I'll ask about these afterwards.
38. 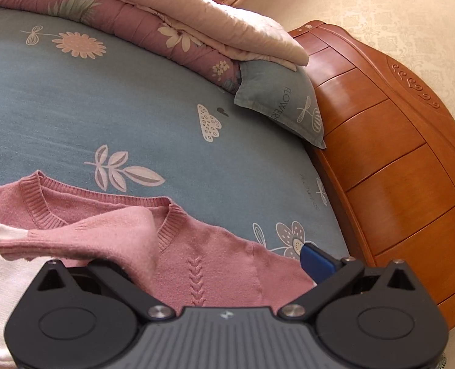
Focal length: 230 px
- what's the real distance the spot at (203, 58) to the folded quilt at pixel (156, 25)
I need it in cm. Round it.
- About 19 centimeters
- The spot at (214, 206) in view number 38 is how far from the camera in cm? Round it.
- About 39 centimeters
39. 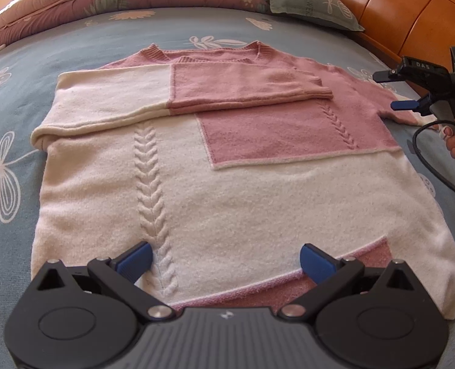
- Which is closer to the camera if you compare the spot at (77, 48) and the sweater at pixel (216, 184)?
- The sweater at pixel (216, 184)
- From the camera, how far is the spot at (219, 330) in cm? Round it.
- About 5 centimeters
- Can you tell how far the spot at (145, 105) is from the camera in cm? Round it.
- About 21 centimeters
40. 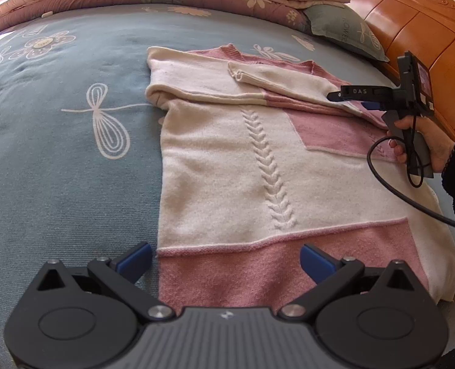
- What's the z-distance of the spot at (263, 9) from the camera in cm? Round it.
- About 72 centimeters
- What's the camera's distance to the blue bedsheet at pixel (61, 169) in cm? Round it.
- About 16 centimeters
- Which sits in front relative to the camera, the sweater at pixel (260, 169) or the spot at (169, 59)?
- The sweater at pixel (260, 169)
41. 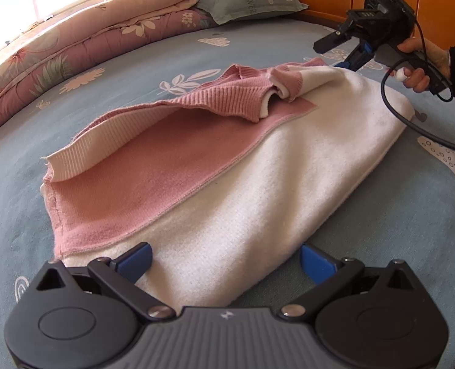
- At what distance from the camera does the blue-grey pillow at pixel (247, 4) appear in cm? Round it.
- About 63 centimeters
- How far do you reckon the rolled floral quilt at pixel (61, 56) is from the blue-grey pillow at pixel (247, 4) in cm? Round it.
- About 68 centimeters
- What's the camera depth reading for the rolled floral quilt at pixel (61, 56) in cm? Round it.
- About 52 centimeters
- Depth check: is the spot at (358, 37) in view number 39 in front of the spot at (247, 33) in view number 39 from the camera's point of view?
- No
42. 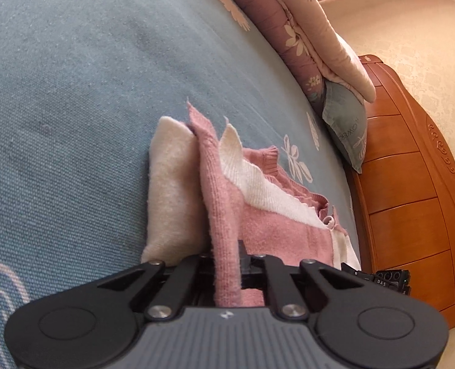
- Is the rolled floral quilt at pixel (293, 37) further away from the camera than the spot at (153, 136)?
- Yes
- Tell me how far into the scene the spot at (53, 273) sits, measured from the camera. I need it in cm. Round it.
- About 6 centimeters
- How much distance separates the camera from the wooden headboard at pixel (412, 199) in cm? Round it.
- About 79 centimeters
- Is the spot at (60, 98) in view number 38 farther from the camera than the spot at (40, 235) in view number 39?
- Yes
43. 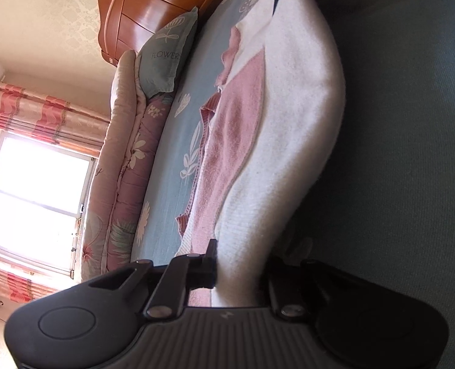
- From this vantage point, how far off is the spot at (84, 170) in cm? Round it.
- About 212 centimeters
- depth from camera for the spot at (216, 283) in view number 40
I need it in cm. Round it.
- About 14 centimeters
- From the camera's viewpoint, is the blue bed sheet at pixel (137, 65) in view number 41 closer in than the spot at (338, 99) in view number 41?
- No
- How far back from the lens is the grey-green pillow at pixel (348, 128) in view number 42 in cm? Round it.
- About 77 centimeters
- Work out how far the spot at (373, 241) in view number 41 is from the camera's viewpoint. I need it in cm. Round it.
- About 15 centimeters
